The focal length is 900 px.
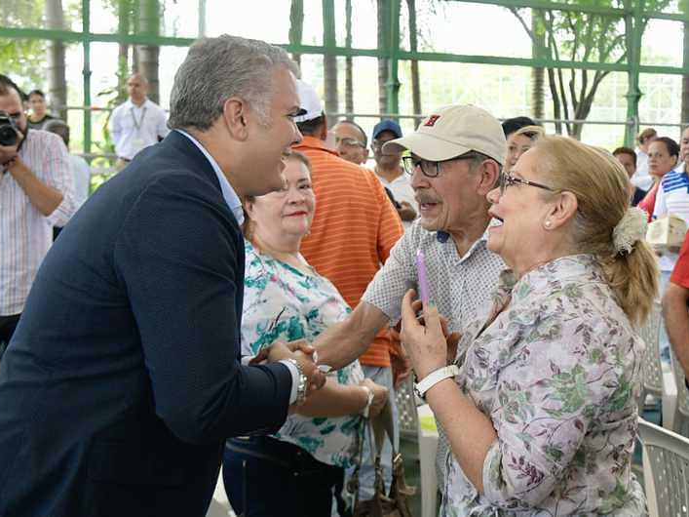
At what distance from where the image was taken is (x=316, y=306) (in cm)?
262

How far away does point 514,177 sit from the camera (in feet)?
6.17

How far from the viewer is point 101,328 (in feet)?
5.44

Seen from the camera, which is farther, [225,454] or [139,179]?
[225,454]

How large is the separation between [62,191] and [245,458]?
2.03 m

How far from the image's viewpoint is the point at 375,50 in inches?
483

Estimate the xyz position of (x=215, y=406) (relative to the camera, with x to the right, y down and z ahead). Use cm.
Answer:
(-23, 27, 161)

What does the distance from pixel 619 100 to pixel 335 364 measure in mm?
12489

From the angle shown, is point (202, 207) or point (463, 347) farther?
point (463, 347)

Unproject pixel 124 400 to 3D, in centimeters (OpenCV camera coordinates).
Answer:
(-41, 26, 168)

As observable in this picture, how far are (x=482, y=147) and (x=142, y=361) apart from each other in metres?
1.25

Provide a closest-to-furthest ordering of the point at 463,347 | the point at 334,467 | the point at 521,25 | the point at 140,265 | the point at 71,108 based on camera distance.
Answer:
the point at 140,265 → the point at 463,347 → the point at 334,467 → the point at 71,108 → the point at 521,25

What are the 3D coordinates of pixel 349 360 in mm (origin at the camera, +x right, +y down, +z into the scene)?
(14, 296, 2604)

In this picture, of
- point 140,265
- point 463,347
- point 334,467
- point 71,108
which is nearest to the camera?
point 140,265

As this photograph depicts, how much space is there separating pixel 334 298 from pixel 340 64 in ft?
31.7

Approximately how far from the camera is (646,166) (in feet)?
32.8

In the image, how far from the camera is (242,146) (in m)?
1.81

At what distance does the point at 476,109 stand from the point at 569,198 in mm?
836

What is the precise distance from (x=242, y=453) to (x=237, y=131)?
1.13 meters

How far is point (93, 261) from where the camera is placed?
1643 mm

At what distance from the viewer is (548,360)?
1.64 m

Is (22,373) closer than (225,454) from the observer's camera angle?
Yes

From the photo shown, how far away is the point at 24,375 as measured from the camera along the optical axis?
1714 millimetres
